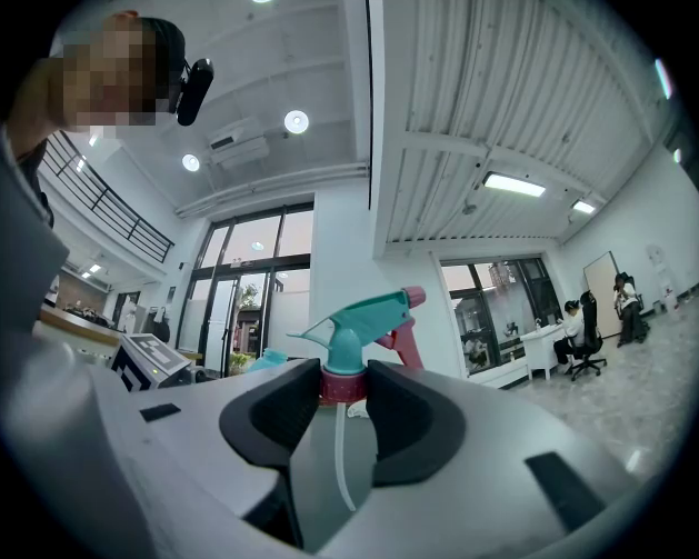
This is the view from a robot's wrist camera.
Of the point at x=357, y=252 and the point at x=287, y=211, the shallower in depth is the point at x=357, y=252.
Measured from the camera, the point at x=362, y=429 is 1.67 m away.
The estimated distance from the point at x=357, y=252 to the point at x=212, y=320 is 3.47 m.
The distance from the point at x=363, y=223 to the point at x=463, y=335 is 2.83 m.
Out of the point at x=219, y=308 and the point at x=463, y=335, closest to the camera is the point at x=463, y=335.
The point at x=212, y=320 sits 3.06 m from the camera.
